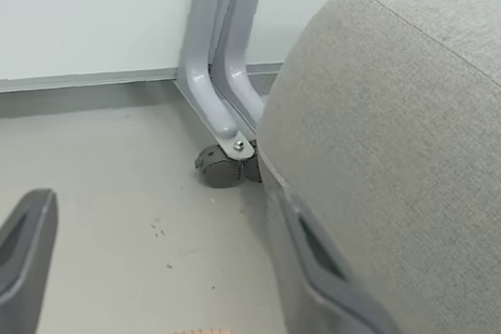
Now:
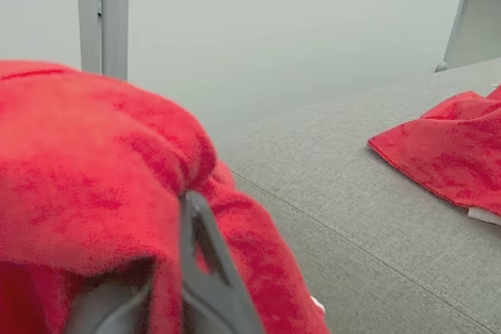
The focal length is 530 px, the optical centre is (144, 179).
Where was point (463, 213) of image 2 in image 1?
out of view
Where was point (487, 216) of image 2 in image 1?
out of view
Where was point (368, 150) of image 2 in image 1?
out of view
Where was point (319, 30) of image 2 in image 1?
out of view
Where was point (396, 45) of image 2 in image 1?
out of view
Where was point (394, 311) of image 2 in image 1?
out of view
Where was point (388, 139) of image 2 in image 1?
out of view
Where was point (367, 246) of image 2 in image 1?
out of view
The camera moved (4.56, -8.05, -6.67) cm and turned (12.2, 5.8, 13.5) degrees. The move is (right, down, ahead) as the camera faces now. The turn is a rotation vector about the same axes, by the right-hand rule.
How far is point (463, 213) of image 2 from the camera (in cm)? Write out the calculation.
Match in image 1: out of view, so can't triangulate
Depth ≈ 45.7 cm
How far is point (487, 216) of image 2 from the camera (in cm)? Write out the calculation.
Match in image 1: out of view, so can't triangulate
Depth ≈ 44.3 cm
